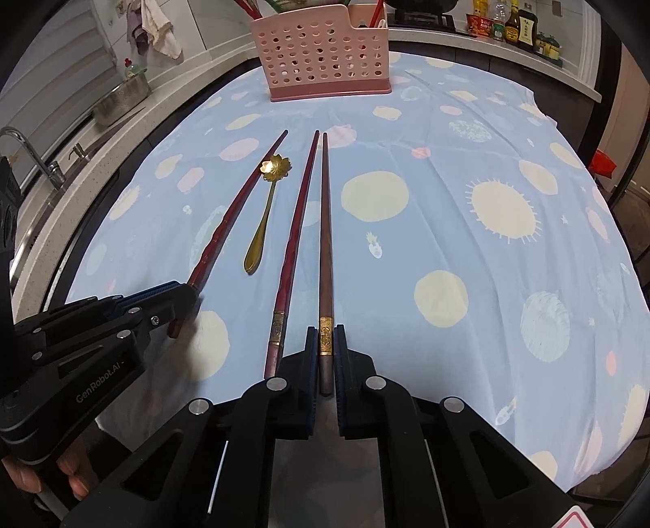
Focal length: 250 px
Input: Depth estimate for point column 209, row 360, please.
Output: ~13.6 cm
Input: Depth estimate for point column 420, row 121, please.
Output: ~23.0 cm
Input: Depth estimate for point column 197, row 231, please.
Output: ~19.4 cm
